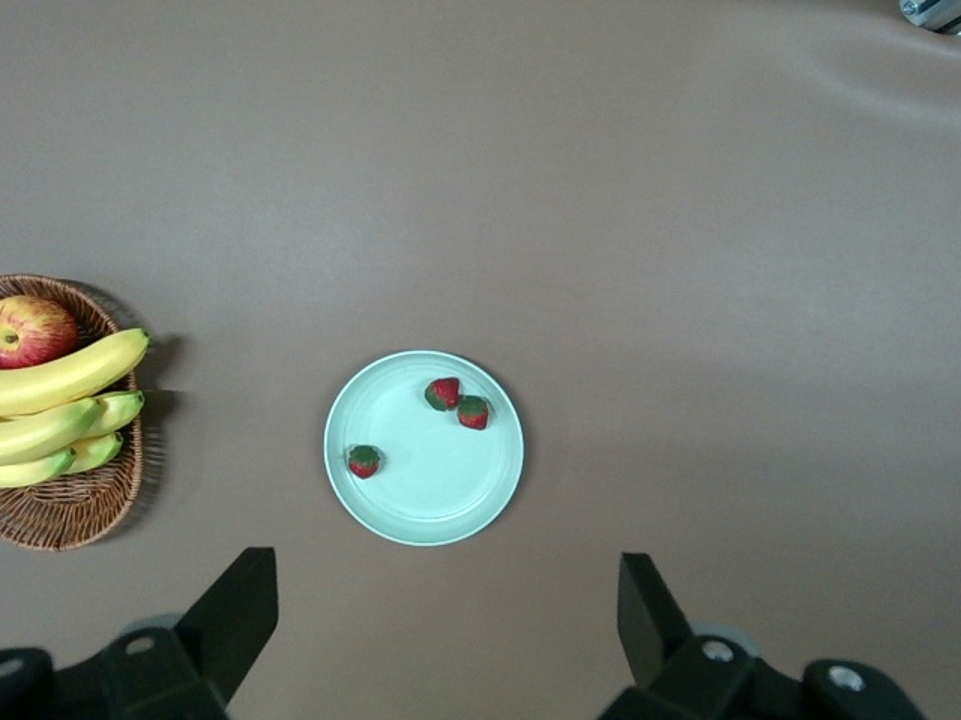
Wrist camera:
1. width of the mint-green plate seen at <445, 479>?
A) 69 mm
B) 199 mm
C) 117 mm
B) 199 mm
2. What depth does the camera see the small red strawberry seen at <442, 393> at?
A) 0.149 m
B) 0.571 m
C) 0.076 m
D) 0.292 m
B) 0.571 m
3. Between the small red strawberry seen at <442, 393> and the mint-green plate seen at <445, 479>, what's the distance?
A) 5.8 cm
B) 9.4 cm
B) 9.4 cm
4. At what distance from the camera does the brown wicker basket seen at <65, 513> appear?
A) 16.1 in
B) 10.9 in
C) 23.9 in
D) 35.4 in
C) 23.9 in
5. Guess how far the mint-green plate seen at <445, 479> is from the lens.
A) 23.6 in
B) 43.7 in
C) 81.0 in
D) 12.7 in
A) 23.6 in
